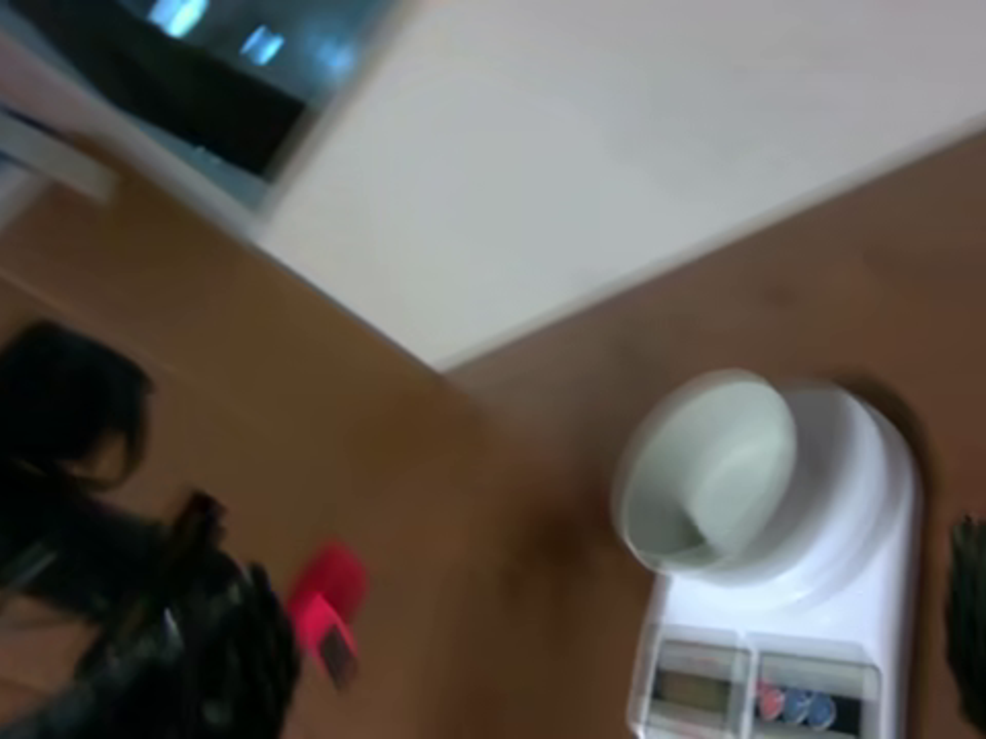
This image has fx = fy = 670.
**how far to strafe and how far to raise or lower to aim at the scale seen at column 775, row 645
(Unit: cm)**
Right by 9.3 cm, down by 20.3 cm.

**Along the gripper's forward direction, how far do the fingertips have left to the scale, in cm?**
About 18.1 cm.

